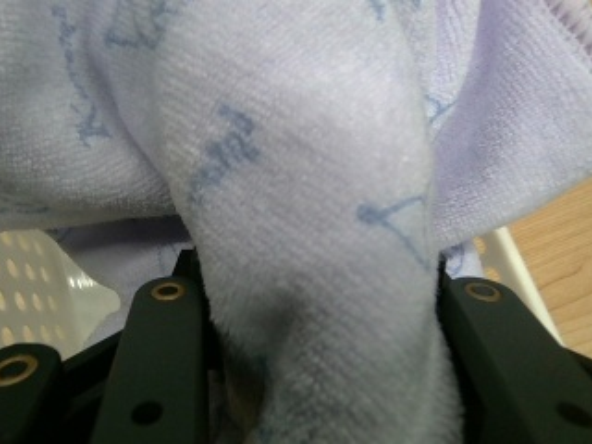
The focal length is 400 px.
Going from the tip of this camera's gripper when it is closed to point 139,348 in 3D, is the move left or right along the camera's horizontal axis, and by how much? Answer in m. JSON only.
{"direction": "left", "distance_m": 0.023}

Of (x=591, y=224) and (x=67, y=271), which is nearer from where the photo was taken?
(x=67, y=271)

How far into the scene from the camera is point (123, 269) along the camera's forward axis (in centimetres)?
10.5

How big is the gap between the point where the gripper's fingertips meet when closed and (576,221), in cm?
26.1

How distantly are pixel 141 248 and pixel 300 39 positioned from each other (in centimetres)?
7.1

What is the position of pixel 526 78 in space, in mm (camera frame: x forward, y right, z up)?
(76, 41, 26)

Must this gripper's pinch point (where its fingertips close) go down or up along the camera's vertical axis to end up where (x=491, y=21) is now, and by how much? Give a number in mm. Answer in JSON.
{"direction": "up", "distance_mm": 44}

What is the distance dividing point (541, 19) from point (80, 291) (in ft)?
0.744

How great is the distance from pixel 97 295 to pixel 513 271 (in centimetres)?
20.6

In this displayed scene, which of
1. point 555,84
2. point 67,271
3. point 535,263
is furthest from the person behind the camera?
point 535,263

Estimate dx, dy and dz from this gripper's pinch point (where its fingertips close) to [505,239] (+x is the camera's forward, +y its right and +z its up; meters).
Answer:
(0.068, 0.091, 0.000)

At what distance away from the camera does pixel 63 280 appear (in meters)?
0.212

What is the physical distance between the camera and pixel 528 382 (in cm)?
5.7

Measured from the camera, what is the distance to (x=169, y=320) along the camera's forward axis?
68 mm

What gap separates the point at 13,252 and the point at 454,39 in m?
0.190

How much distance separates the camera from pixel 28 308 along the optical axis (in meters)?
0.170

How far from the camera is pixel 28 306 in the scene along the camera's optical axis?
17.0 cm

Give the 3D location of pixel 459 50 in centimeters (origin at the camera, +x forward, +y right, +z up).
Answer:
(7.5, 2.9, 3.1)

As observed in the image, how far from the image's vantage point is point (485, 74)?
7.7cm

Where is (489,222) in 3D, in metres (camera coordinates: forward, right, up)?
(0.086, 0.039, 0.000)

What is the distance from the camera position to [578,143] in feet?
0.253

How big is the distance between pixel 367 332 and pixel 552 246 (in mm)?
281

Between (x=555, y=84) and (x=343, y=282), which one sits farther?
(x=555, y=84)

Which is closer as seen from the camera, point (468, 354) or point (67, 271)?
point (468, 354)

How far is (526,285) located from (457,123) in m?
0.128

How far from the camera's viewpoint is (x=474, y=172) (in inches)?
3.22

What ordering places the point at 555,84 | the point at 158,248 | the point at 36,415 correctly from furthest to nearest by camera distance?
the point at 158,248 → the point at 555,84 → the point at 36,415
